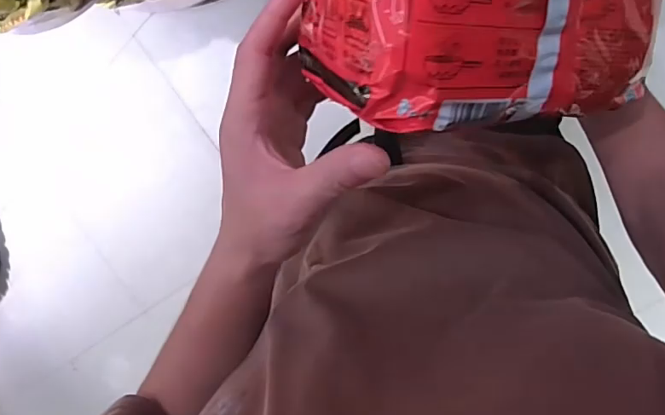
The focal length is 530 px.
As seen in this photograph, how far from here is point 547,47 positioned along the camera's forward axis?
21.5 cm

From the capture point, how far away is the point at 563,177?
0.449 metres

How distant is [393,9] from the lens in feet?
0.648

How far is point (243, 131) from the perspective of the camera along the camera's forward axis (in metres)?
0.278

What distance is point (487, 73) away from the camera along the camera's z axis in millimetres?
210

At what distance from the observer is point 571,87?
0.235m

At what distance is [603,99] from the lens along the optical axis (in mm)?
254

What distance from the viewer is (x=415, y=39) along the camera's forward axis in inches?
7.79

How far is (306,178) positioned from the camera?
0.260m
